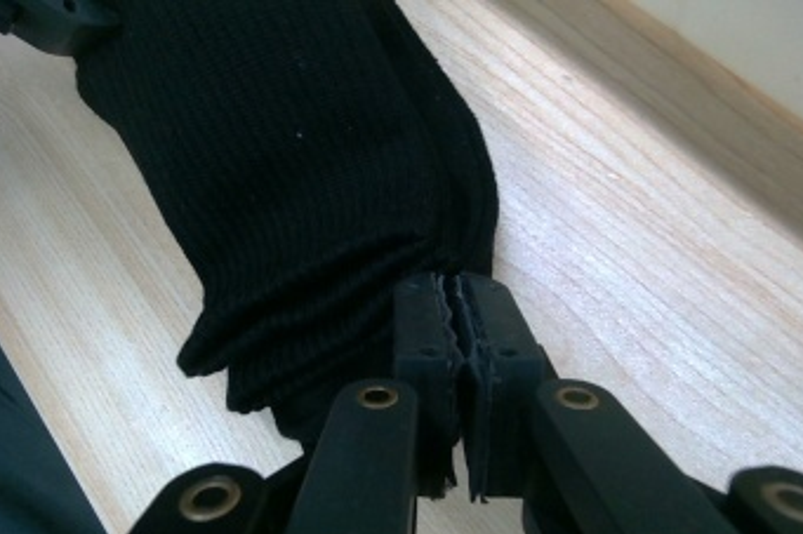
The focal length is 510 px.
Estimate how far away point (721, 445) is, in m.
0.119
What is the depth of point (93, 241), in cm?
17.4
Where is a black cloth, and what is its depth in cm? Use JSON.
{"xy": [281, 104], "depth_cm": 11.2}
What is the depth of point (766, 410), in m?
0.118
